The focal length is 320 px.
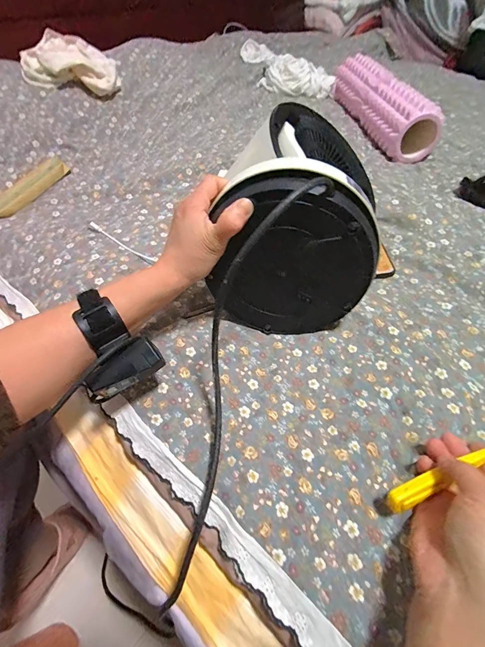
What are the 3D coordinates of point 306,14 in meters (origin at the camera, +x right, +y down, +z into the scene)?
(0.326, -1.571, 1.643)

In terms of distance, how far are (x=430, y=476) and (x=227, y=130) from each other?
0.833 meters

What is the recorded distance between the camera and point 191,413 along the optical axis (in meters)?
0.341

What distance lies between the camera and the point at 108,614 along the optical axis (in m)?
0.634

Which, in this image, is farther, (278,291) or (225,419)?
(278,291)

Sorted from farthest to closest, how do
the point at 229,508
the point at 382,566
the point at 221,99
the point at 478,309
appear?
the point at 221,99 > the point at 478,309 > the point at 229,508 > the point at 382,566

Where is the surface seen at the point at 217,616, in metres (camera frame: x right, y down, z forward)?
(-0.023, 0.262, 0.288)

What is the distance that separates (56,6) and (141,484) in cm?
138.3

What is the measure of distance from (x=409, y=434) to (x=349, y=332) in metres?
0.133

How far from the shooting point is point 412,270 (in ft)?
1.612

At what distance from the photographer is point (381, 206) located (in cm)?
59.0

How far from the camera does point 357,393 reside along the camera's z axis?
1.126 feet

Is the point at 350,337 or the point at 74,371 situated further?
the point at 350,337

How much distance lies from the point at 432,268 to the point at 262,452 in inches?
14.85

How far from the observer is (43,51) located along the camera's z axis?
696 millimetres

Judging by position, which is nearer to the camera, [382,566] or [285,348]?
[382,566]

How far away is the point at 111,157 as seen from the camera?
28.31 inches

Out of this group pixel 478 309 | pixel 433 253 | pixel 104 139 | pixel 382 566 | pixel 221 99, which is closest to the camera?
pixel 382 566

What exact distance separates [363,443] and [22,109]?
91.4cm

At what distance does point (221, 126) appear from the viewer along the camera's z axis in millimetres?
815

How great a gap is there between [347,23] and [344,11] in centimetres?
5.6

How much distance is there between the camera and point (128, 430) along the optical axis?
0.343 meters

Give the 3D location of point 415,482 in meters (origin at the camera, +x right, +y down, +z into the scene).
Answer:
(0.139, 0.128, 0.260)
